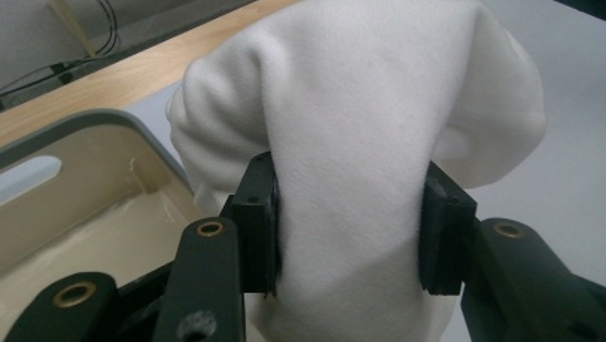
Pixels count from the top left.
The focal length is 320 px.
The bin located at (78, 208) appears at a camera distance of 25.7 centimeters.
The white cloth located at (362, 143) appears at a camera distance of 8.1 centimeters.
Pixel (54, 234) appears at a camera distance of 25.5 centimeters.
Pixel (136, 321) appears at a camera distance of 6.2 centimeters.
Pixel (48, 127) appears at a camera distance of 20.8 centimeters.
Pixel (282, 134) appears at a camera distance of 8.6 centimeters.
